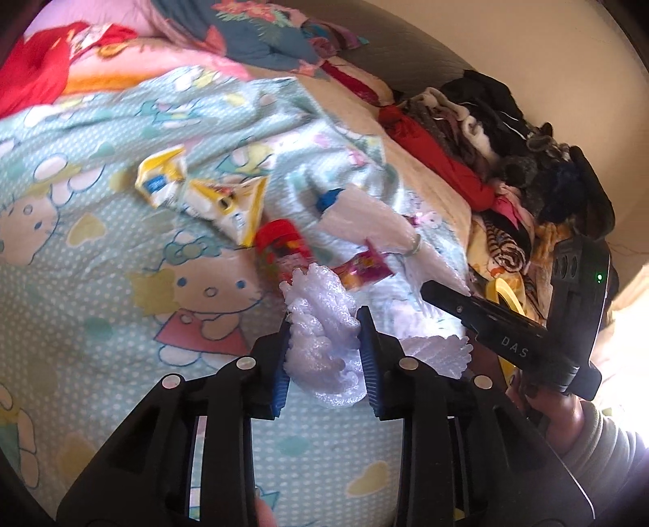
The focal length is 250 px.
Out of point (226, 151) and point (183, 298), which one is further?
point (226, 151)

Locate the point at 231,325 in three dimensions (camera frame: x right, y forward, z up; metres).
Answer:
(-0.059, 0.146, -0.043)

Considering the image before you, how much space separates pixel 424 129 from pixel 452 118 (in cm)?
18.7

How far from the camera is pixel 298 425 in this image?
0.13 metres

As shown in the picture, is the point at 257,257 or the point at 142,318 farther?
the point at 257,257

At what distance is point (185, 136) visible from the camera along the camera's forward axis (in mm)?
216

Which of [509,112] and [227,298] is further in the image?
[509,112]

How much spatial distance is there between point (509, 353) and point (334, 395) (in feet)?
0.37

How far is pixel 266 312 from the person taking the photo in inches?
6.51

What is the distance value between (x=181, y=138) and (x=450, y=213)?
0.60 m

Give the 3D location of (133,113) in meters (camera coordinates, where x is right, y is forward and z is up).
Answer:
(-0.200, 0.171, 0.152)

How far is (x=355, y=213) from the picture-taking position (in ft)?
0.59

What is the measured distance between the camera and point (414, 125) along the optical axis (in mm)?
728

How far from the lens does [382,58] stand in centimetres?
113.7

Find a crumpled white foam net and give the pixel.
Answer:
(320,325)

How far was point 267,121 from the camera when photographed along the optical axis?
0.28 meters

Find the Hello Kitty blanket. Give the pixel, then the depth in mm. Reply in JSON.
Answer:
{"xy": [121, 227], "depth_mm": 133}

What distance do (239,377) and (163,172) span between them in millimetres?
156

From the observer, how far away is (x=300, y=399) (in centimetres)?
13.8
